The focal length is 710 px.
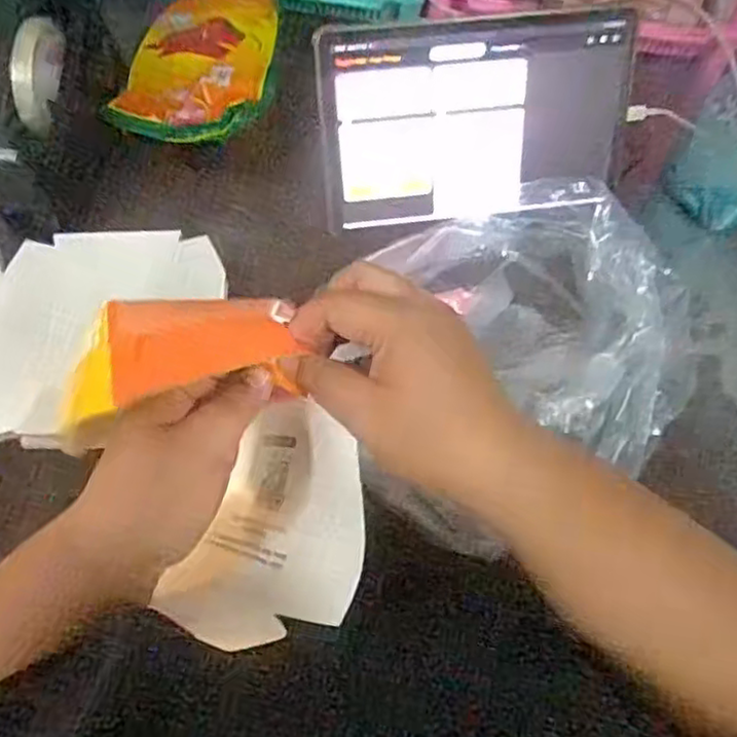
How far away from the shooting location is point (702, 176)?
63.1 cm

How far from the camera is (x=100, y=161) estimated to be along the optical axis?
2.056ft

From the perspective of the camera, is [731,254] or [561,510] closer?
[561,510]

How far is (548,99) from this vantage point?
57.9cm

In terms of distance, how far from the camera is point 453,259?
0.57m

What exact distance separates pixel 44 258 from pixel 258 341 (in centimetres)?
35.1

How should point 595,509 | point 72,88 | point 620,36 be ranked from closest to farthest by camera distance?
point 595,509 → point 620,36 → point 72,88

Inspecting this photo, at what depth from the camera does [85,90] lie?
620mm

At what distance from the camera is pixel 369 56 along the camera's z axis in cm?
54.7

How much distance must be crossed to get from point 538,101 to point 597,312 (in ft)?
0.60

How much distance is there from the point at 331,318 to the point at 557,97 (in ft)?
1.25

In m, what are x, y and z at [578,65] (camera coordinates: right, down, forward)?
(0.167, -0.242, 0.567)

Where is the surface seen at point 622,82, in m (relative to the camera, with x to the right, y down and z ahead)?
(0.207, -0.233, 0.578)

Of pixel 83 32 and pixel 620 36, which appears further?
pixel 83 32

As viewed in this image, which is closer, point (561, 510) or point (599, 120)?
point (561, 510)

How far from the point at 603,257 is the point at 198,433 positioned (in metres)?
0.37

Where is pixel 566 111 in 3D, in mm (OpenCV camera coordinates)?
(163, -211, 583)

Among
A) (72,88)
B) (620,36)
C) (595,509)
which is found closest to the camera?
(595,509)

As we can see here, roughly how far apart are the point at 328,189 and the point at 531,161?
0.576 feet

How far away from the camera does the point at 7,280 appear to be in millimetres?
573

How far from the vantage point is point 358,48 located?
0.54 metres

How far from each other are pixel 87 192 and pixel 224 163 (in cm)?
12.5

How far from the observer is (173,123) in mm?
620
